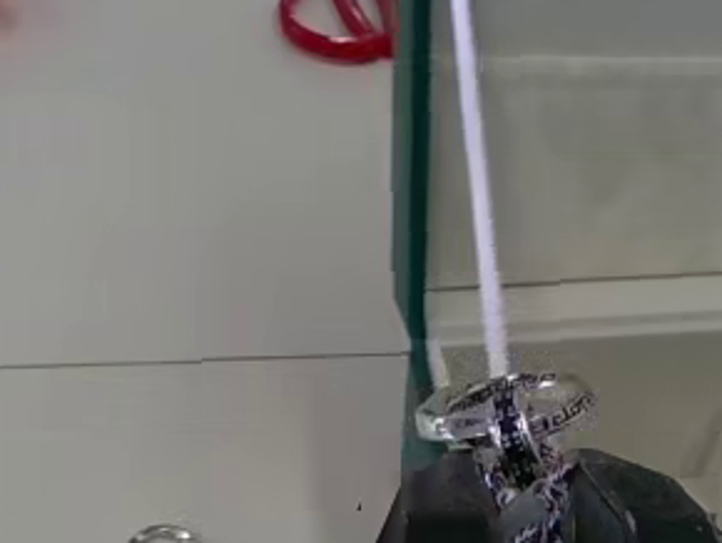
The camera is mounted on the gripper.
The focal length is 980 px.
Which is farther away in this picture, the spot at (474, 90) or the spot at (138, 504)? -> spot at (138, 504)
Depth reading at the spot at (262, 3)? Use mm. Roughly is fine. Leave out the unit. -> 496
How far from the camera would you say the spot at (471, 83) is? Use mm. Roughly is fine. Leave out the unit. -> 208
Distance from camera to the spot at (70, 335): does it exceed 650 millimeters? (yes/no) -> No.
